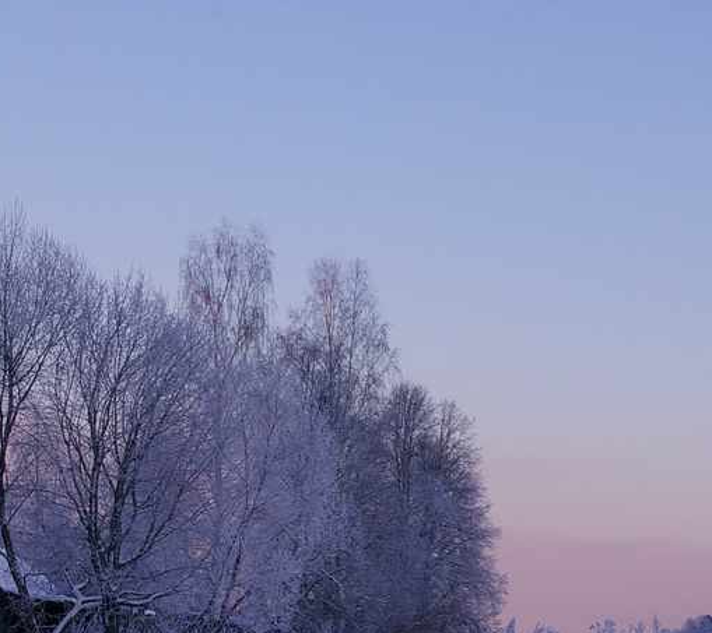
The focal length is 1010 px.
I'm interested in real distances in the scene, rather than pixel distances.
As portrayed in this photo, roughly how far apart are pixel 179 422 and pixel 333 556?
15.4 metres

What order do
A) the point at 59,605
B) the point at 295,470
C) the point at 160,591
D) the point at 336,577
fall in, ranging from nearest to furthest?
the point at 160,591 → the point at 295,470 → the point at 59,605 → the point at 336,577

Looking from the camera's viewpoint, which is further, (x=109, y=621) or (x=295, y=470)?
(x=295, y=470)

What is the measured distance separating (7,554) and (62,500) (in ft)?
4.90

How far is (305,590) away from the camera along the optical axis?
3289 centimetres

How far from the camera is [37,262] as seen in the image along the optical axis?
1940 centimetres

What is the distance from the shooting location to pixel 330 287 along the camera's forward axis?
3790cm

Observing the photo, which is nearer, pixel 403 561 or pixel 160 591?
pixel 160 591

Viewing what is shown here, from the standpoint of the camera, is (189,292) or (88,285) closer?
(88,285)

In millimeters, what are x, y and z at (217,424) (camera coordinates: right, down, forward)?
(-2630, 2044, 19030)

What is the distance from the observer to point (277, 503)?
63.6 ft

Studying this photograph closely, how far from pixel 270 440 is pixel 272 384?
7.63 ft

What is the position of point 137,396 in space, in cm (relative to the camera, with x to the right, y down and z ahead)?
(-409, 150, 1872)

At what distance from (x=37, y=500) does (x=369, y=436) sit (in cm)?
2063

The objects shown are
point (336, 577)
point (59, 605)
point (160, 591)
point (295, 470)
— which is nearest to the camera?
point (160, 591)

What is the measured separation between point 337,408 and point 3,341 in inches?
733

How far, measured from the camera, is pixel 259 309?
3381 centimetres

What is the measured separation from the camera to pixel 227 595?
61.0 ft

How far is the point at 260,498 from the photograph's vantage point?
62.8 feet

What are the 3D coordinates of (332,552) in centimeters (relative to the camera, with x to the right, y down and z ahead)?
(-76, 747, 3192)

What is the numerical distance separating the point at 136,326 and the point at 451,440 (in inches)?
1015

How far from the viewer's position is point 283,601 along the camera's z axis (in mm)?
19740

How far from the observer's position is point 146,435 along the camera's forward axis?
18.7m
